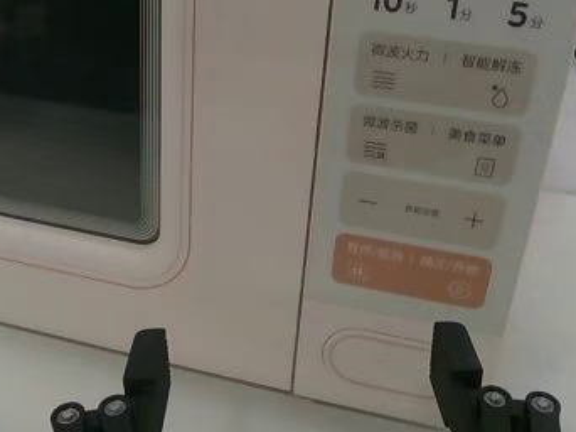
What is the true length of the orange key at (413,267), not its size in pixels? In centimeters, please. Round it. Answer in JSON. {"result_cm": 6}
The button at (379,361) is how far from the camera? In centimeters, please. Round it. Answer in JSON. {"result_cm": 28}
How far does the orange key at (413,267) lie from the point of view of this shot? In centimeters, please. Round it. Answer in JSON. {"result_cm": 26}
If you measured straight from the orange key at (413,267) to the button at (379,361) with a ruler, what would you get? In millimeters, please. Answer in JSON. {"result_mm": 49}
